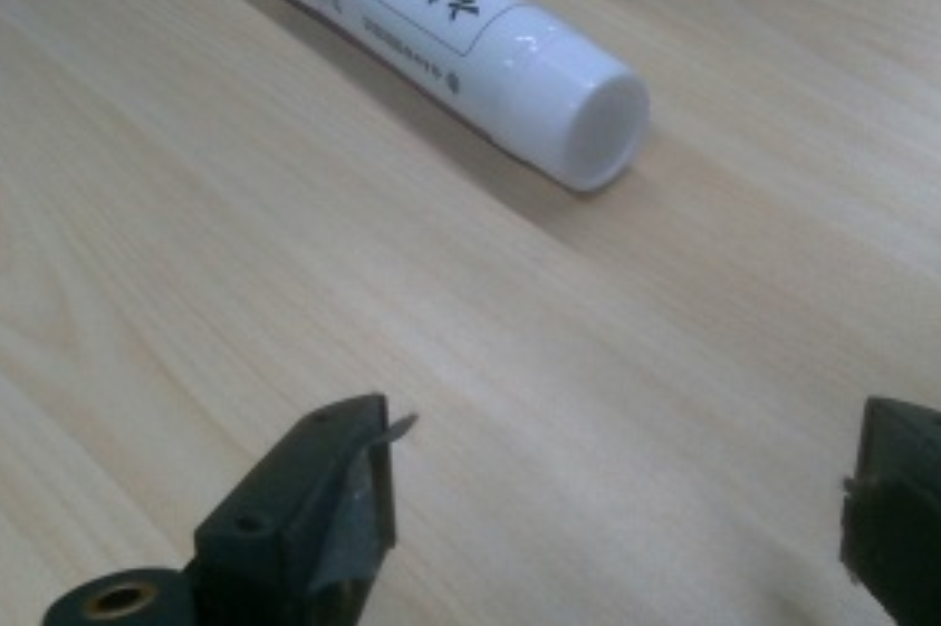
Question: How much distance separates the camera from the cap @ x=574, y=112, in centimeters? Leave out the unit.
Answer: 14.9

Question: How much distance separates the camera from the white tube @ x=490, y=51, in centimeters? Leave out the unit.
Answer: 15.5

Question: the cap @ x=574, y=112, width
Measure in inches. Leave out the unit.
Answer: 1.3

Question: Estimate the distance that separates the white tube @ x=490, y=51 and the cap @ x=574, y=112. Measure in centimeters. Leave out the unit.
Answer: 2.4

